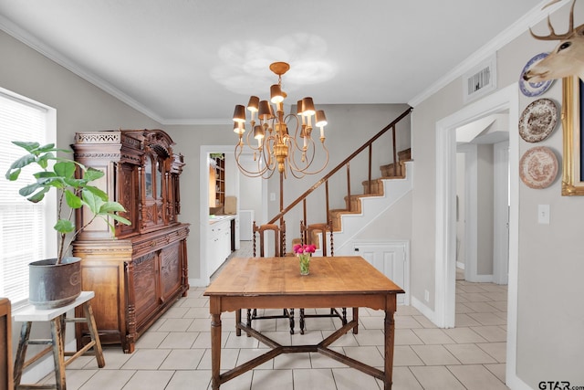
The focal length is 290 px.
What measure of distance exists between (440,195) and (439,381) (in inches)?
68.2

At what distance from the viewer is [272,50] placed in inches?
93.7

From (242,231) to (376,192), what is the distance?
5.43m

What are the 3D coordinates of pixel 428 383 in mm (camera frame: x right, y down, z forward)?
(1015, 1399, 2150)

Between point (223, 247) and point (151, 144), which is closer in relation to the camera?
point (151, 144)

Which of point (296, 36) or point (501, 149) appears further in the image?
point (501, 149)

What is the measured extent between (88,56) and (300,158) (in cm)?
279

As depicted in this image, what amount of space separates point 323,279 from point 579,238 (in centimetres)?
154

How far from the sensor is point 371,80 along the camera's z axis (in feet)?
10.1

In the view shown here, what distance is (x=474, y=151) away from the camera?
4613 millimetres

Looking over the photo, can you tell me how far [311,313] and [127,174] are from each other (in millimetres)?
2524

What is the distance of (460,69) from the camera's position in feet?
8.91

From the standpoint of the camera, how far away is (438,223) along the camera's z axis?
3.12 metres

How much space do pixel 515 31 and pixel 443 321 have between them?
270cm

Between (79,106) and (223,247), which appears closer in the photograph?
(79,106)

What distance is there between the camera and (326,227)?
11.5ft

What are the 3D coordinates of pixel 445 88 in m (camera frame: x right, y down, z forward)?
(1.61, -1.12, 3.03)

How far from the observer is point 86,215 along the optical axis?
8.50ft

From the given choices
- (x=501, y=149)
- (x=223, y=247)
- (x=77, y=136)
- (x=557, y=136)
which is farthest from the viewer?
(x=223, y=247)

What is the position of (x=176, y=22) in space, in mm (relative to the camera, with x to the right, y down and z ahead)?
(-800, -1195, 2002)

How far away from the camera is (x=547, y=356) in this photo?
1837 millimetres

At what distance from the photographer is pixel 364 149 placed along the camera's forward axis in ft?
14.5

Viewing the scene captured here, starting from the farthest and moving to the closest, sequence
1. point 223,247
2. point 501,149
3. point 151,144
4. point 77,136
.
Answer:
1. point 223,247
2. point 501,149
3. point 151,144
4. point 77,136
